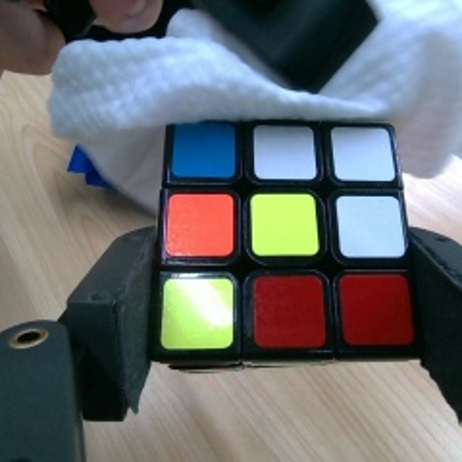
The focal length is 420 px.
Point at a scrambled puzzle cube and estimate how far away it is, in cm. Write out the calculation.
Pixel: (282, 287)
Opposite edges: (158, 244), (407, 244)
Size in pixels = 407 - 158 = 249 px
Real size ≈ 5.4 cm
Depth = focal length · real size / size in pixels = 420 · 5.4 / 249 = 9.1 cm
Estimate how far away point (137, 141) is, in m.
0.126
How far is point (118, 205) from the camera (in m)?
0.272
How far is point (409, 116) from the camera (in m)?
0.107
